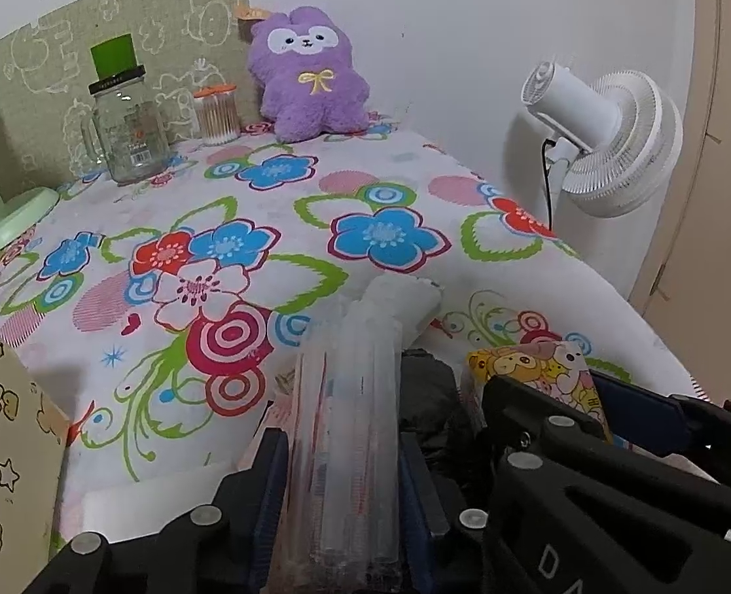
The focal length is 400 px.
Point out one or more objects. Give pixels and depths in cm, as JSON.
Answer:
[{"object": "floral-cloth table", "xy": [267, 220], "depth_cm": 30.6}, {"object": "purple plush toy", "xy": [309, 73], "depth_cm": 43.7}, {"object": "cotton-swab tub", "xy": [218, 116], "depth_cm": 47.3}, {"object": "green lid", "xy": [114, 56], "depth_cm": 33.8}]

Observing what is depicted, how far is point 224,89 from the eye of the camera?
1.434 feet

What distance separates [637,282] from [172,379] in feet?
4.47

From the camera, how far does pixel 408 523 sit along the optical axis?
0.08m

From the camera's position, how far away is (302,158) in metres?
0.41

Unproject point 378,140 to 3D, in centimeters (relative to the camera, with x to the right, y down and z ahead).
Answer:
(1.7, -18.4, 44.8)

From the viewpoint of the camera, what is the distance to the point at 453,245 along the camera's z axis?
26.8 centimetres

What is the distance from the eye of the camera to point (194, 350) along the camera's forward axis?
20.2 centimetres

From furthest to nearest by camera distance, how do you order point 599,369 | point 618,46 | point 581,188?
1. point 618,46
2. point 581,188
3. point 599,369

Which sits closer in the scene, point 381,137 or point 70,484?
point 70,484

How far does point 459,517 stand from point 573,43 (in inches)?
35.22

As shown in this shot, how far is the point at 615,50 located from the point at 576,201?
44.1cm

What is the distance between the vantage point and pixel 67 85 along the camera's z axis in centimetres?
41.6

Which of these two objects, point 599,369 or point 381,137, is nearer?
point 599,369

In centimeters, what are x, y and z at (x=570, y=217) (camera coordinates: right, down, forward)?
(52.1, -21.0, 91.6)

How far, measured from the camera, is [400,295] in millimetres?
196

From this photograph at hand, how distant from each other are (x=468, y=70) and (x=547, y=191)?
25.3 centimetres

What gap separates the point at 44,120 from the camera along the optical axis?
0.43m
